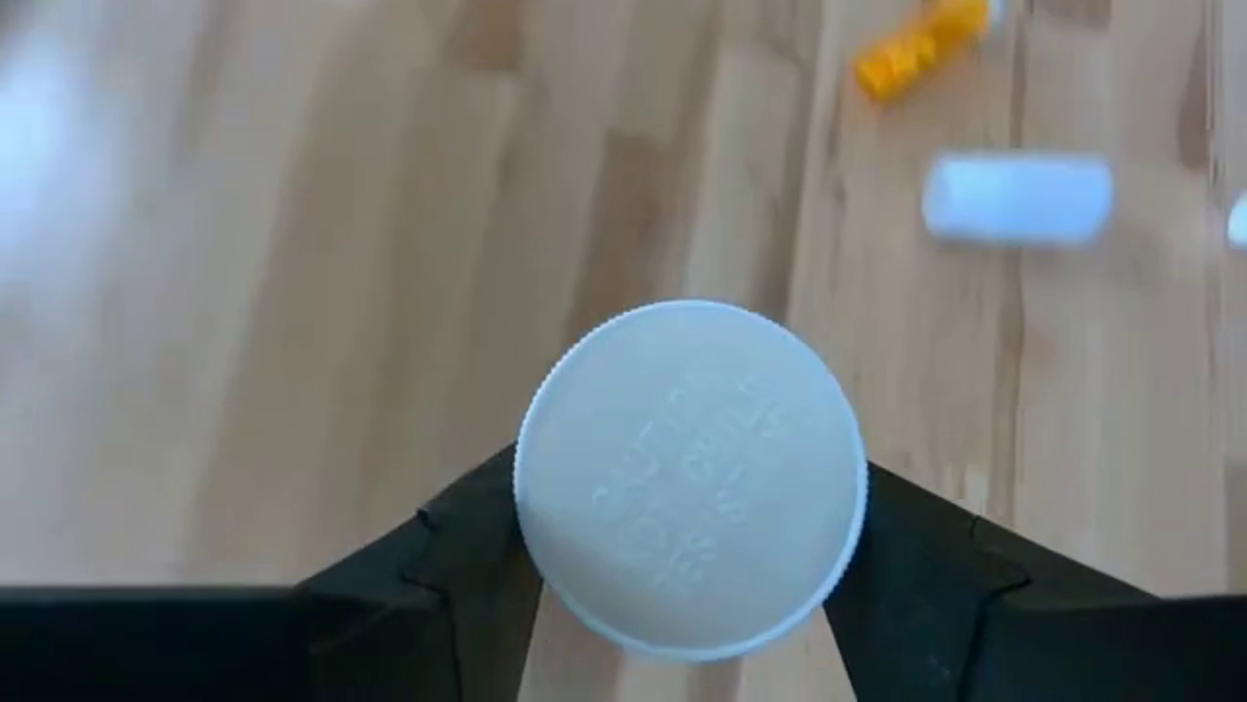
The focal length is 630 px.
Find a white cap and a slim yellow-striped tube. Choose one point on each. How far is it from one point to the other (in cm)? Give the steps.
White cap: at (690, 455), depth ≈ 7.9 cm
Slim yellow-striped tube: at (916, 49), depth ≈ 27.3 cm
Offset across the image ≈ 18.8 cm
Depth offset = 27.3 - 7.9 = 19.4 cm
Distance = √(offset across the image² + depth offset²) = √(18.8² + 19.4²) = 27.0 cm
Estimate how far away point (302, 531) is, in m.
0.24
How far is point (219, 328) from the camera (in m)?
0.26
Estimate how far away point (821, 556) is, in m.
0.08
